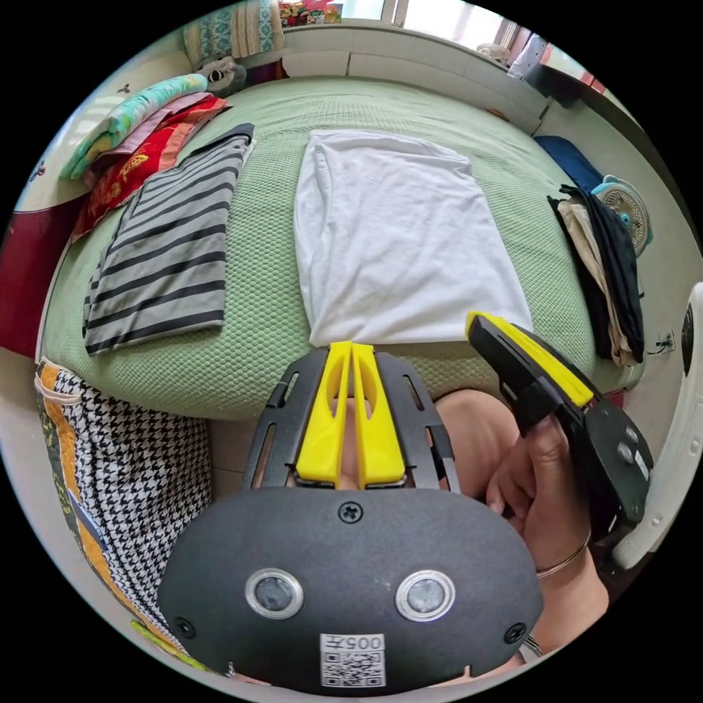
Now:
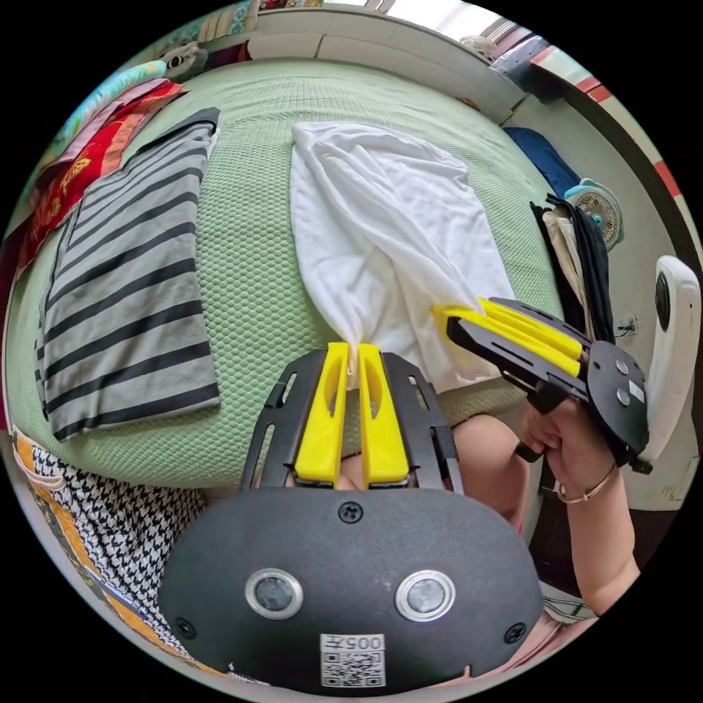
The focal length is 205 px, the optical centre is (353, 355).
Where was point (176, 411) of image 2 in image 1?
[189, 327]
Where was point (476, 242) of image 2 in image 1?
[471, 220]
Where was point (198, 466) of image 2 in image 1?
[194, 381]
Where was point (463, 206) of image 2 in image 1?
[459, 190]
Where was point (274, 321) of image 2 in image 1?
[274, 269]
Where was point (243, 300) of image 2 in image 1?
[255, 255]
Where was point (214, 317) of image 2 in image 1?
[233, 266]
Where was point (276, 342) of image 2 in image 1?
[273, 284]
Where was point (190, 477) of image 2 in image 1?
[186, 394]
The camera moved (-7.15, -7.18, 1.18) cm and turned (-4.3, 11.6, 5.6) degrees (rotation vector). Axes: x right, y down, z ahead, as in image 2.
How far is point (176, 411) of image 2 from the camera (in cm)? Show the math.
Same point in image 1: (189, 327)
Lens distortion: too large to triangulate
Estimated depth: about 13.2 cm
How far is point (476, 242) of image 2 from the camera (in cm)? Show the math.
Same point in image 1: (471, 220)
Lens distortion: too large to triangulate
Estimated depth: about 24.3 cm
